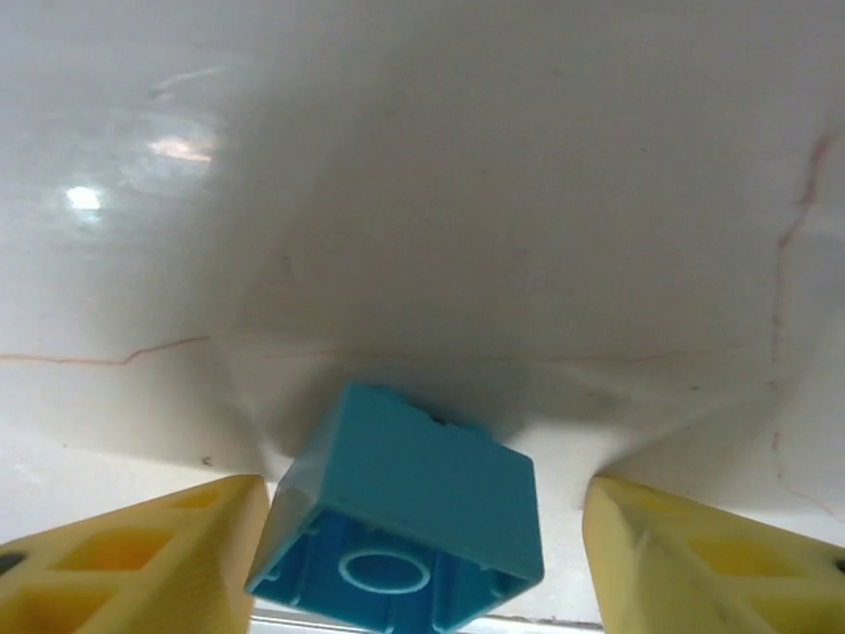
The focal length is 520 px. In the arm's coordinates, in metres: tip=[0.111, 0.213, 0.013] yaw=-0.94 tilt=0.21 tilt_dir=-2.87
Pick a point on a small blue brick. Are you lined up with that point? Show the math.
Small blue brick: at (403, 527)
Where the gripper would land: (427, 502)
Offset right in the picture ≈ -0.001 m
Offset up in the picture ≈ 0.027 m (measured in the arm's xy plane; from this camera angle, the point appears below the landing spot)
Picture right, in the arm's axes = (cos(yaw), sin(yaw)) = (cos(-0.94), sin(-0.94)) = (0.590, -0.808)
Picture up, in the arm's axes = (-sin(yaw), cos(yaw)) = (0.808, 0.590)
Move = offset right × picture right + offset up × picture up = -0.001 × (0.590, -0.808) + 0.027 × (0.808, 0.590) = (0.021, 0.017) m
Goal = tip + move = (0.111, 0.213) + (0.021, 0.017) = (0.132, 0.230) m
Length of the move = √(0.021² + 0.017²) = 0.027 m
Lined up (within 0.02 m)? 0.027 ≥ 0.02, so no
